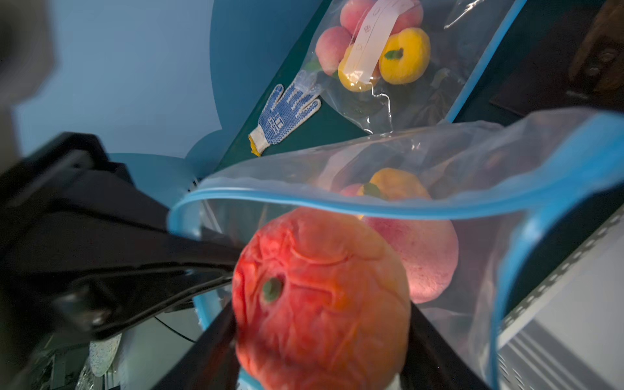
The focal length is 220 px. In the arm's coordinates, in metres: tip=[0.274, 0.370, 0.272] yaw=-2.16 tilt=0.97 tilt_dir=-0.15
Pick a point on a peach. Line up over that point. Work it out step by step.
Peach: at (320, 269)
Going straight down, the gripper lands at: (313, 308)
Gap right in the picture ≈ 0.019 m
Gap up in the picture ≈ 0.014 m
Picture right, in the arm's axes = (cos(yaw), sin(yaw)) = (cos(-2.16), sin(-2.16)) = (-0.556, -0.831)
Picture up, in the arm's axes = (-sin(yaw), cos(yaw)) = (0.831, -0.556)
Move = gap right · picture right + gap up · picture up = 0.019 · (-0.556, -0.831) + 0.014 · (0.831, -0.556) = (0.001, -0.024) m
Goal = tip + move = (0.274, 0.370) + (0.001, -0.024) = (0.275, 0.346) m
Distance to move = √(0.001² + (-0.024)²) = 0.024 m
Lined up already (within 0.02 m)? 0.024 ≥ 0.02, so no
